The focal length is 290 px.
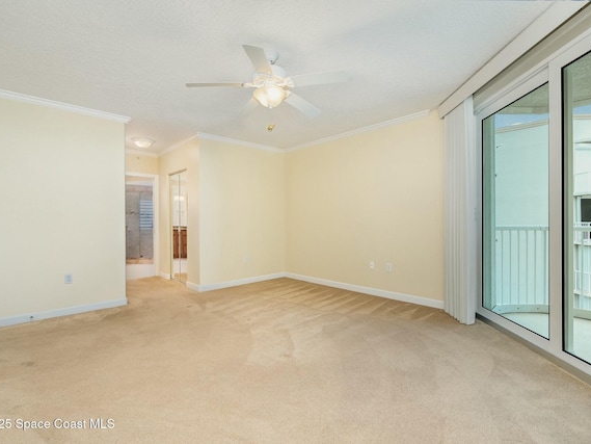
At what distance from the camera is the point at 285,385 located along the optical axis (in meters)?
2.08

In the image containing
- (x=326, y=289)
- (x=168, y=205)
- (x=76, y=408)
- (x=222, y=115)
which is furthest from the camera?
(x=168, y=205)

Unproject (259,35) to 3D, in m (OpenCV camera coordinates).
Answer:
(-0.28, -1.47, 2.28)

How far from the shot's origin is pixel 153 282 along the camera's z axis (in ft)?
18.9

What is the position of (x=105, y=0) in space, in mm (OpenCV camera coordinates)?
(-1250, -1460, 1941)

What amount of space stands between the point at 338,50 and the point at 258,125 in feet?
7.30

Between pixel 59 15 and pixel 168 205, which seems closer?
pixel 59 15

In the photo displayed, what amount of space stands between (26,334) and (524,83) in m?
5.57

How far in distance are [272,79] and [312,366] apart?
7.85ft

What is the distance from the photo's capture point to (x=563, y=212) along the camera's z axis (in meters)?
2.16

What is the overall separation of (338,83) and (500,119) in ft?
6.13

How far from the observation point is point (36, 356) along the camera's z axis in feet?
8.61

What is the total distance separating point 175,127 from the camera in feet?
14.9

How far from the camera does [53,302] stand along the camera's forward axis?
3.73 m

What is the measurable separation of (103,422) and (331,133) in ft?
14.9

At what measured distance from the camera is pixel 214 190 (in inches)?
201

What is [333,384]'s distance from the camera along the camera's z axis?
2.08m

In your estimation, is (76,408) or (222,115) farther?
(222,115)

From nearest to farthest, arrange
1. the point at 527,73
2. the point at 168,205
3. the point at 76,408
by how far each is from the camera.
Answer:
the point at 76,408 → the point at 527,73 → the point at 168,205

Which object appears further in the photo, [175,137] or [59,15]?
[175,137]

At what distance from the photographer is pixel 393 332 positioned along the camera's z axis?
3007 mm

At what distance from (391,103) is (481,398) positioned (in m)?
3.18

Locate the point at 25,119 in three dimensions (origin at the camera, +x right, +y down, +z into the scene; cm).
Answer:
(-323, -124, 357)
